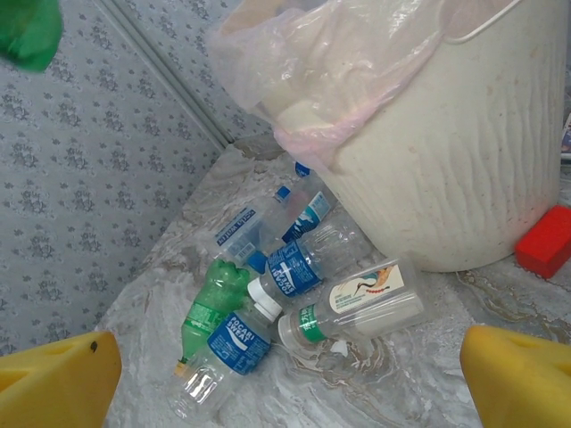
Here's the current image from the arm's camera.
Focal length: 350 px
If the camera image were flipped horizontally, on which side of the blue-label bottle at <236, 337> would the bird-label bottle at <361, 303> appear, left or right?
left

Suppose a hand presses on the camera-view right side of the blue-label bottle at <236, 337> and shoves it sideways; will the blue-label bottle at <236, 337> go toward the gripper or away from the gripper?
away from the gripper

